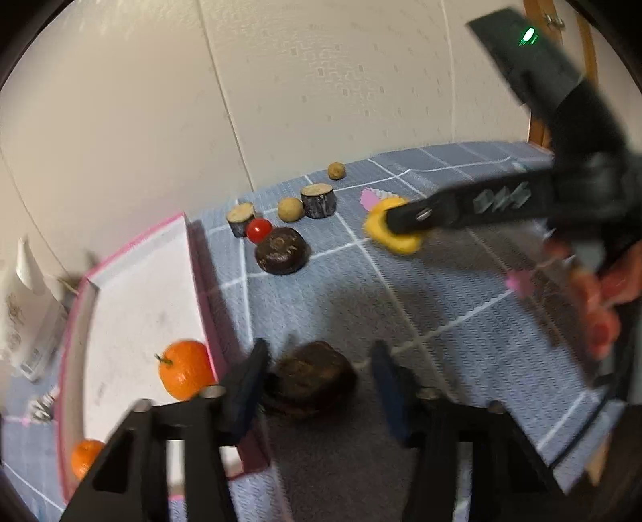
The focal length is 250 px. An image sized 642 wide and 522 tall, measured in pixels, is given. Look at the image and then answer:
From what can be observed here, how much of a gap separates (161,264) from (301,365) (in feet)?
0.77

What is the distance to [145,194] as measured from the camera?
0.914 feet

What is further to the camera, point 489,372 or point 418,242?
point 418,242

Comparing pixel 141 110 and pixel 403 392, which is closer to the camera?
pixel 403 392

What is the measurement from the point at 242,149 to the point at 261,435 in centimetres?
33.4

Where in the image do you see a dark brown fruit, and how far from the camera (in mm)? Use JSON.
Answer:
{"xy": [311, 378], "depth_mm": 109}

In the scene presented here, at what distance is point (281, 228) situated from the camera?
0.21 meters

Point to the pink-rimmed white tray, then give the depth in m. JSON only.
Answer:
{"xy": [137, 304], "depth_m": 0.212}

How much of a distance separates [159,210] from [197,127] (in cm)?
13.5

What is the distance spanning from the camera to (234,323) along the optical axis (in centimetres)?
17.7

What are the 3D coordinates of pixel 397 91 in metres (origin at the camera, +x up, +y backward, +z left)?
(0.302, -0.297, -0.126)

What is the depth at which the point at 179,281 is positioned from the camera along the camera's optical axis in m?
0.22

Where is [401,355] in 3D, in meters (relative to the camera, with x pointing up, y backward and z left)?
(-0.046, -0.140, -0.050)

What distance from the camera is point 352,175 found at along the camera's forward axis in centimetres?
32.1

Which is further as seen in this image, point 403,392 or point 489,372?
point 489,372

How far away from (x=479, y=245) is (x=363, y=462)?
19.8 centimetres

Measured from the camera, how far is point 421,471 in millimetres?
44

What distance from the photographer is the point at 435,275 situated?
0.583ft

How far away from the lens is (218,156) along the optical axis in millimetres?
292
